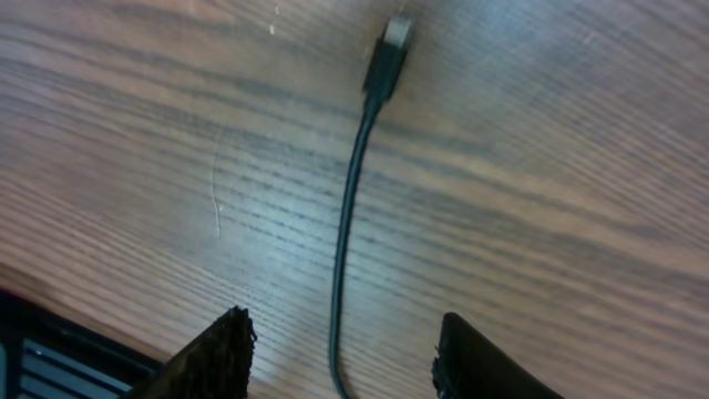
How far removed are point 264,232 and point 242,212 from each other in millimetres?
14

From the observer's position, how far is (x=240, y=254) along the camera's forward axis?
180mm

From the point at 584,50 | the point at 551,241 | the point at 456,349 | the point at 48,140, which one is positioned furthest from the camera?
the point at 48,140

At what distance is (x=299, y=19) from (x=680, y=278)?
18.6 centimetres

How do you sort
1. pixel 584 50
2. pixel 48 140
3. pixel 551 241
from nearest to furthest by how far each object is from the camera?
pixel 584 50
pixel 551 241
pixel 48 140

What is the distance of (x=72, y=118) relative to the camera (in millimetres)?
166

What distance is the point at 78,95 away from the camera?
0.527 feet

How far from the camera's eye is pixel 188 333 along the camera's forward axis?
209 millimetres

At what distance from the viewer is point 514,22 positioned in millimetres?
122

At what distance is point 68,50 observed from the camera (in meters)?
0.15

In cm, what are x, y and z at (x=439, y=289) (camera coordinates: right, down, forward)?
(4.1, 4.3, 16.9)

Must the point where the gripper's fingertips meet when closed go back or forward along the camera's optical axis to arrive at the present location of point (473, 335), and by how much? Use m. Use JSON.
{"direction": "back", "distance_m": 0.018}

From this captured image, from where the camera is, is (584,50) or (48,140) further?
(48,140)

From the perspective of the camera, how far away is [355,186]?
15.5 cm

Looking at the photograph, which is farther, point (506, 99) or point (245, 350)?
point (506, 99)

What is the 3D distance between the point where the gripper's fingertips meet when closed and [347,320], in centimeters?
9.5

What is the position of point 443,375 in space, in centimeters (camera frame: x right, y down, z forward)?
(2.4, 4.5, 9.2)

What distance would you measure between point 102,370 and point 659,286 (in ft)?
0.98

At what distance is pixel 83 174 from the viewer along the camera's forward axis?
17.7cm

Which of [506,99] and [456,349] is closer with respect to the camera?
[456,349]

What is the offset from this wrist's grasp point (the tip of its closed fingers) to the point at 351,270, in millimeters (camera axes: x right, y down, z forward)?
(0, 0, 78)

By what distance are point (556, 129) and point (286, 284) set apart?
13.9 centimetres

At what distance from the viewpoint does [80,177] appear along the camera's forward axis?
0.18m

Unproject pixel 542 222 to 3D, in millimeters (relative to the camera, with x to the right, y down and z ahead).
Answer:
(79, 10, 148)

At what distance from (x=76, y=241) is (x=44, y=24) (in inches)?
4.29

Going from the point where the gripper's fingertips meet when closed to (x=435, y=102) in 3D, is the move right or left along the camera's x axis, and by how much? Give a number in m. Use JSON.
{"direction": "right", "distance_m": 0.032}

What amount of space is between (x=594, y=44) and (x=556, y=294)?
0.339 ft
